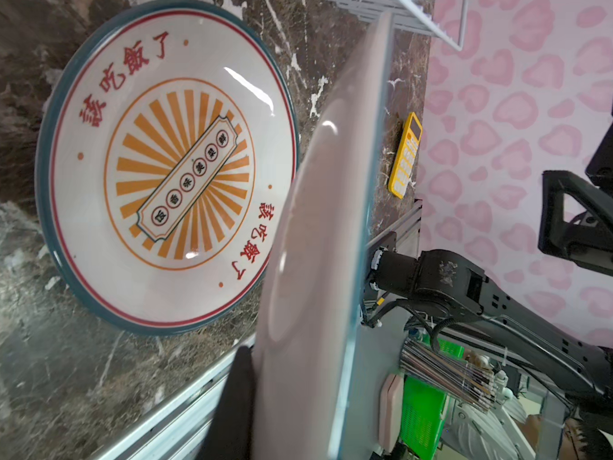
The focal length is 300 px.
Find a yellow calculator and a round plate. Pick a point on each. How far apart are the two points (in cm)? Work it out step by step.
Yellow calculator: pixel (401, 173), depth ≈ 56.1 cm
Round plate: pixel (165, 165), depth ≈ 19.6 cm
Gap across the image ≈ 31.5 cm
Depth gap = 56.1 - 19.6 = 36.5 cm
Distance = sqrt(gap across the image^2 + depth gap^2) = sqrt(31.5^2 + 36.5^2) = 48.2 cm
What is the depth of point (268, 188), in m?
0.270
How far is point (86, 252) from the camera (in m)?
0.157
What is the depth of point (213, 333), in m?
0.259
